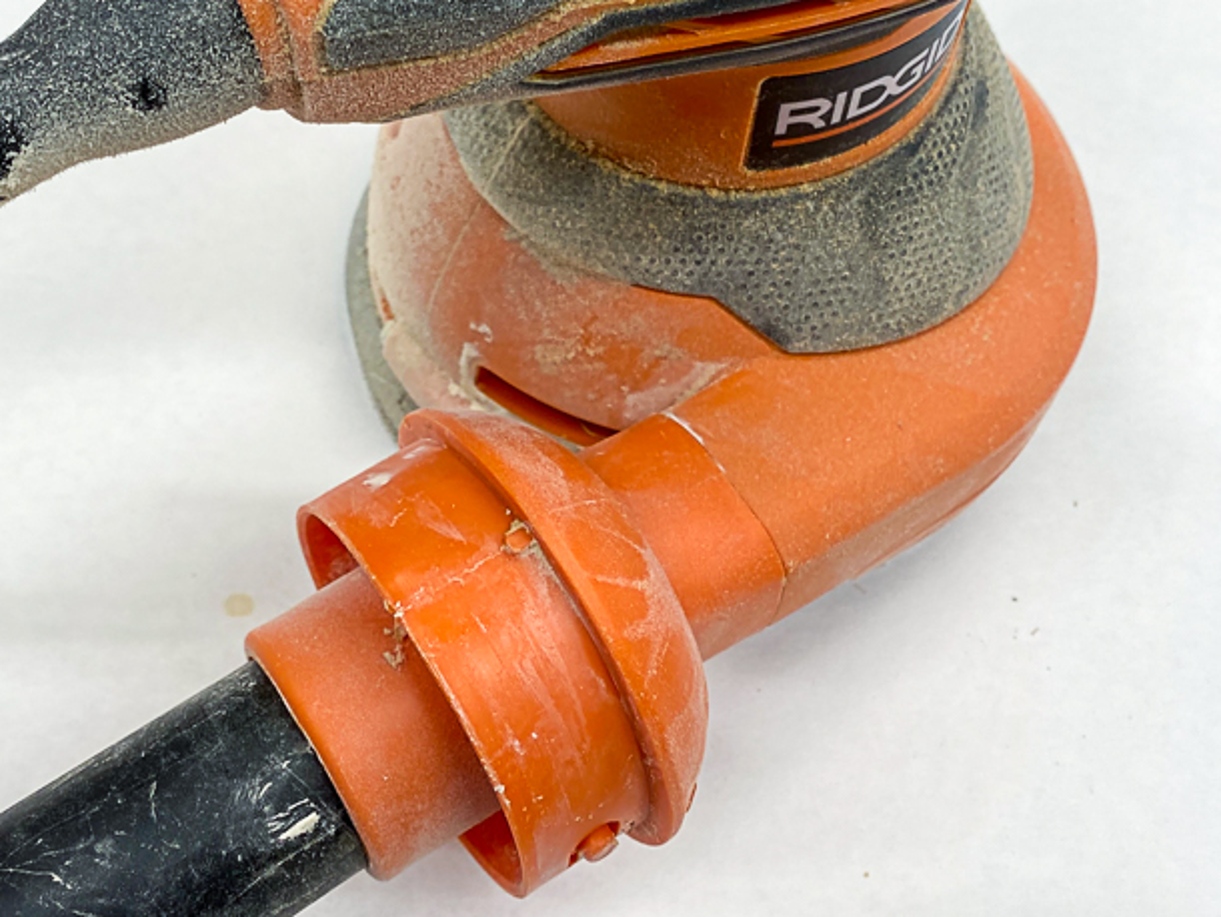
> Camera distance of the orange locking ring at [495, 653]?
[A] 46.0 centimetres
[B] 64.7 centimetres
A
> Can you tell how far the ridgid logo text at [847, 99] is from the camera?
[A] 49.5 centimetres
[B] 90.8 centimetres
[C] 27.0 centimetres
A
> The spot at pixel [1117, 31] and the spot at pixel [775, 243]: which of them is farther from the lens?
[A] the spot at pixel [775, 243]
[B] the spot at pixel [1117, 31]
B
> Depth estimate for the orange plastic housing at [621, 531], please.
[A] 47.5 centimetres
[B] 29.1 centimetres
A
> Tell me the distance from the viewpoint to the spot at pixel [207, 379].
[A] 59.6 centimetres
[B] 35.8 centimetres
A
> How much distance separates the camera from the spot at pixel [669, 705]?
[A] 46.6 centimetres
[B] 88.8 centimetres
A
